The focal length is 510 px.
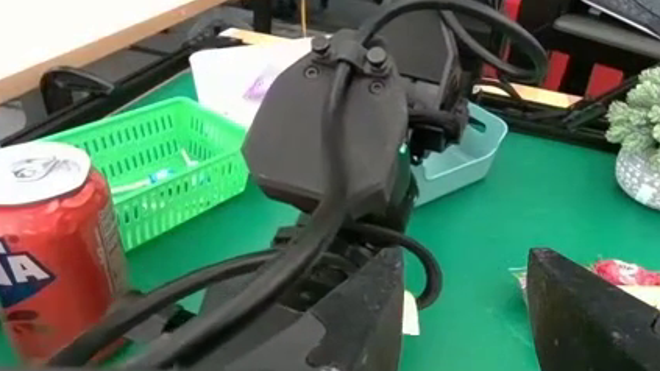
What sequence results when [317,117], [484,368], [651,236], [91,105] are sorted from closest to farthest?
[317,117], [484,368], [651,236], [91,105]

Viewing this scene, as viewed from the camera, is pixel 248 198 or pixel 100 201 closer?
pixel 100 201

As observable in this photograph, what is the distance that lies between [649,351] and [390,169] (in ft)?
0.451

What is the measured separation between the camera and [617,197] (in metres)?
0.493

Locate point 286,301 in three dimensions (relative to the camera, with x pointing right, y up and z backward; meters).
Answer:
(-0.017, -0.048, -0.212)

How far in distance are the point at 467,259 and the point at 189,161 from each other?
0.878 feet

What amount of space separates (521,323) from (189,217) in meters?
0.275

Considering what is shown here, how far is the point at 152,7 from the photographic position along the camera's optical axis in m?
0.838

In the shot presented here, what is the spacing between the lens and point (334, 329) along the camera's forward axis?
2.68 inches

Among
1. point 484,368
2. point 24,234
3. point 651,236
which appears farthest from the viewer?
point 651,236

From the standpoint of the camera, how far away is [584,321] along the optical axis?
0.233 ft

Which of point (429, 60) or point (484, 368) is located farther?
point (484, 368)

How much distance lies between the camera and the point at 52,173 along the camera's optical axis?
0.885ft

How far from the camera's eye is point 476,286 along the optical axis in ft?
1.254

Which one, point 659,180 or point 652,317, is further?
point 659,180

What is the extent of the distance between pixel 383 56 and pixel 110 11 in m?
0.726

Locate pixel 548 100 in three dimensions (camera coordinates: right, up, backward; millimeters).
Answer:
(313, 122, -688)

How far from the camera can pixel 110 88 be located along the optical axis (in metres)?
0.581

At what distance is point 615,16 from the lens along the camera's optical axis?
810 mm

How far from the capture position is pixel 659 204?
465 millimetres

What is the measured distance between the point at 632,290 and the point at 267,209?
305mm

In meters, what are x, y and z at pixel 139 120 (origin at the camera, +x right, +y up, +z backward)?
(-0.166, 0.057, -0.473)

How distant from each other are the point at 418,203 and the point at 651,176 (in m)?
0.235
